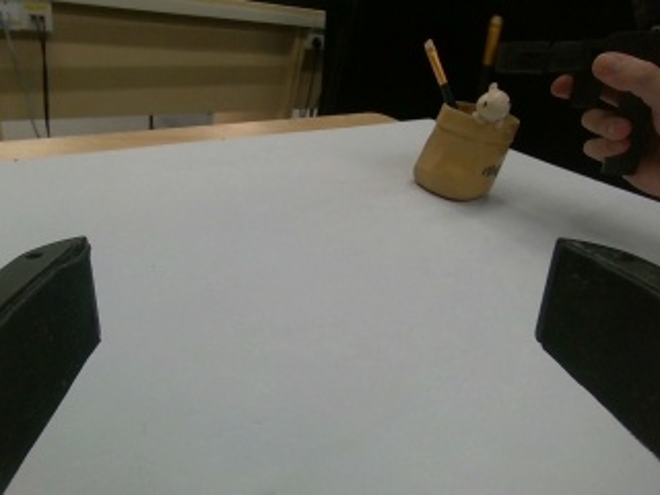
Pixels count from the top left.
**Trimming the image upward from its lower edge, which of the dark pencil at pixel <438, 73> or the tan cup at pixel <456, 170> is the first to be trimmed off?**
The tan cup.

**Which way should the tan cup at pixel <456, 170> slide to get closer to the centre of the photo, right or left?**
Left.

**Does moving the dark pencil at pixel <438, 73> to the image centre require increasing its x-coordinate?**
No.

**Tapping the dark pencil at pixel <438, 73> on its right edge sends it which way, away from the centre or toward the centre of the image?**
Toward the centre.

